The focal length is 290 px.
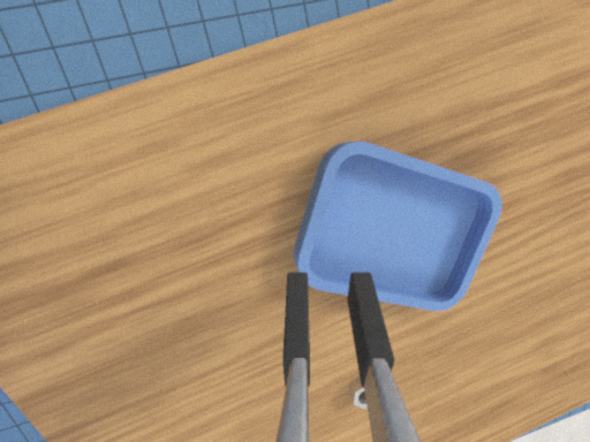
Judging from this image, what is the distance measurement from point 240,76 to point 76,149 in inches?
3.02

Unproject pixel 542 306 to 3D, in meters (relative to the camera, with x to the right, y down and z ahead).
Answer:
(0.172, 0.060, 0.201)

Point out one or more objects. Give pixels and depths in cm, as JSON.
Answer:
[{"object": "nut", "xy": [355, 391], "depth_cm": 17.7}, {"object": "tray", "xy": [394, 226], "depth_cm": 15.9}]

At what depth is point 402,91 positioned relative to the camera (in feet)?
0.473

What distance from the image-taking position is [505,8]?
0.143 meters

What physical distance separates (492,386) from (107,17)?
315 mm

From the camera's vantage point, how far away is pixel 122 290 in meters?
0.142

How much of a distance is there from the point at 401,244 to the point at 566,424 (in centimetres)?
181.8

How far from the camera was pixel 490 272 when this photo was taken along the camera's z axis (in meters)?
0.185

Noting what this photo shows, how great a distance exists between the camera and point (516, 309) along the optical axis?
0.197m

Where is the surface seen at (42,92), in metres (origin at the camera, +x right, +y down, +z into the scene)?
(-0.103, -0.052, 0.117)

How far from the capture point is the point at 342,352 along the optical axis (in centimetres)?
17.8

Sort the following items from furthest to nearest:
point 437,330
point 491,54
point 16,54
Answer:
point 437,330, point 491,54, point 16,54

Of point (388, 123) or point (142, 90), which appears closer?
point (142, 90)

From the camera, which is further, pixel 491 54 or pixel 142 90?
pixel 491 54

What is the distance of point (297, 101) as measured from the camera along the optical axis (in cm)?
13.6

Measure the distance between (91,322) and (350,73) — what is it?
17.6 centimetres

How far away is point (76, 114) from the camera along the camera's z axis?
12.0 centimetres
